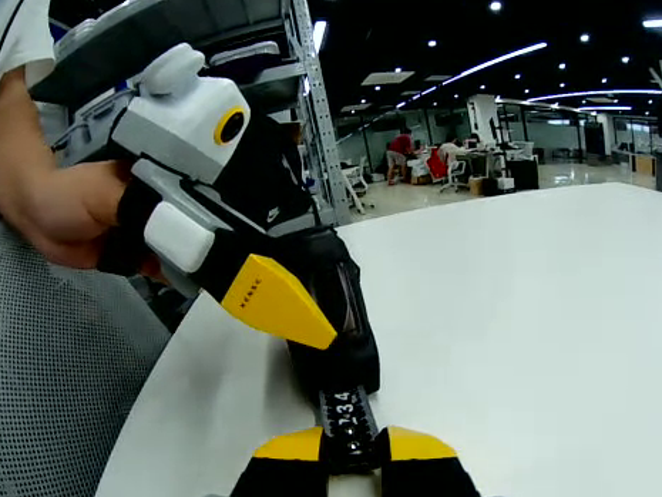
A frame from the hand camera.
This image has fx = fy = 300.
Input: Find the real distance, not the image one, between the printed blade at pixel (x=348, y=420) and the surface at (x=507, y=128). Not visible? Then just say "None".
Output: About 633.5 centimeters
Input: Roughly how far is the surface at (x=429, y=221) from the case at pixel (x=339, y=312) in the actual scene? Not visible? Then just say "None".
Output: About 38.5 centimeters
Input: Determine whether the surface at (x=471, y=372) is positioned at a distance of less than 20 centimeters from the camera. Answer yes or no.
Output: Yes
